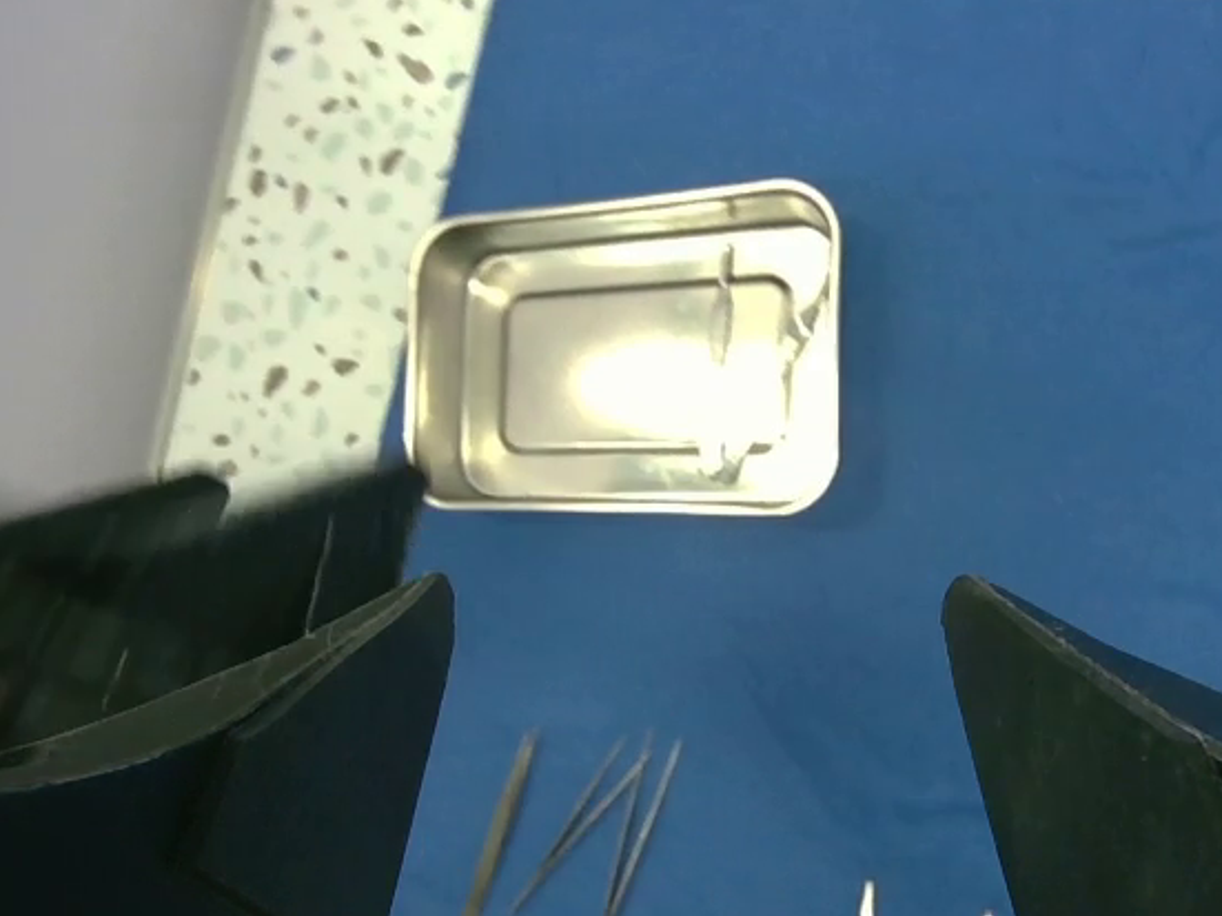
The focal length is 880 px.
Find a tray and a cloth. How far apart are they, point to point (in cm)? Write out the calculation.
Tray: pixel (626, 353), depth ~ 48.5 cm
Cloth: pixel (1118, 316), depth ~ 40.2 cm
Difference in the image plane ~ 23.5 cm
Depth difference = 48.5 - 40.2 = 8.3 cm
Total distance = sqrt(difference in the image plane**2 + depth difference**2) = sqrt(23.5**2 + 8.3**2) = 24.9 cm
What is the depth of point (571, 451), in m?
0.495
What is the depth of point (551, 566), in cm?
49.4
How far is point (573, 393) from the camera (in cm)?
49.6
